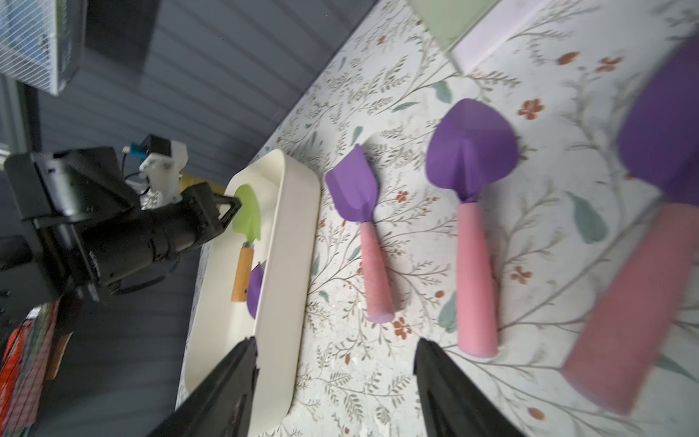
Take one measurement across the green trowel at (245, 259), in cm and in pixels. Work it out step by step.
True span ~ 17.8 cm
Edge pixels: (244, 301), (247, 184)
Span in pixels = sqrt((247 - 244)**2 + (301 - 184)**2) = 117 px
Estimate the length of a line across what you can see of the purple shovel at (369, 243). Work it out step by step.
True span ~ 19.8 cm
Edge pixels: (344, 157), (392, 318)
Span in pixels = sqrt((392 - 344)**2 + (318 - 157)**2) = 168 px
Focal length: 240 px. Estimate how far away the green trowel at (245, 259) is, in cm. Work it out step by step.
Depth = focal length * true span / span in pixels = 240 * 17.8 / 117 = 36.5 cm
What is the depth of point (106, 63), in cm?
49.4
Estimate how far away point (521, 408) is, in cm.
15.9
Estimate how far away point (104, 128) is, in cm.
61.9
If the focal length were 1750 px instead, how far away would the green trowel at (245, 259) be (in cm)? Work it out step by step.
Depth = focal length * true span / span in pixels = 1750 * 17.8 / 117 = 266.2 cm
